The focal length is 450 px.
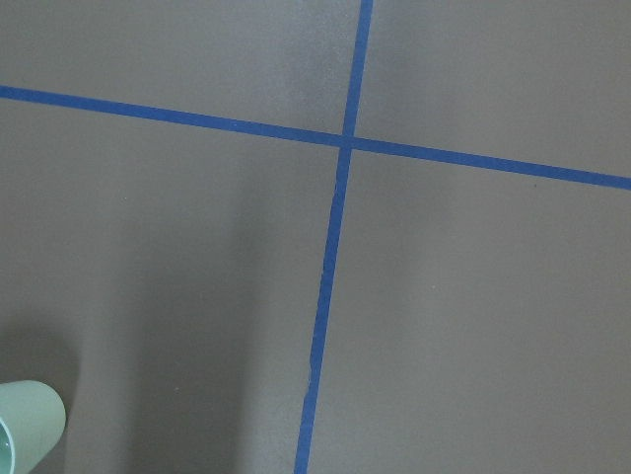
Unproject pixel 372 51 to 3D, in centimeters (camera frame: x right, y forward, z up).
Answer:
(4.8, 38.2, 15.4)

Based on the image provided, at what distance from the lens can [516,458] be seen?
35.9cm

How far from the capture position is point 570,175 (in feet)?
1.245

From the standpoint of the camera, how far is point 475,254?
371 mm

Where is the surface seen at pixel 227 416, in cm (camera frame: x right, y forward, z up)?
(-6.9, 35.3, -14.0)

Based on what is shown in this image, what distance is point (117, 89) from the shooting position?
1.218 feet

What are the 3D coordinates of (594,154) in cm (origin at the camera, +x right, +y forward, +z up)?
(23.5, 38.2, 6.8)

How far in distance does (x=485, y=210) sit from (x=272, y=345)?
20.5 cm

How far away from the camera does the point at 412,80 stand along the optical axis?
15.02 inches

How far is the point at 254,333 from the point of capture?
1.178 ft

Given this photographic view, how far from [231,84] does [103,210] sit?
5.72 inches

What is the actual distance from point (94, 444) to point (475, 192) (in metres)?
0.361

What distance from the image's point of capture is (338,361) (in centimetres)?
36.0

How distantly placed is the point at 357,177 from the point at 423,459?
23.0cm

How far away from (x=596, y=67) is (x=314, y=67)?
9.57 inches

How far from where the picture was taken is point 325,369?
35.9 cm

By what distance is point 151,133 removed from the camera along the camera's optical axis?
36.9 centimetres

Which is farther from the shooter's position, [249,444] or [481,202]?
[481,202]

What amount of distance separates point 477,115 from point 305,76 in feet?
0.485
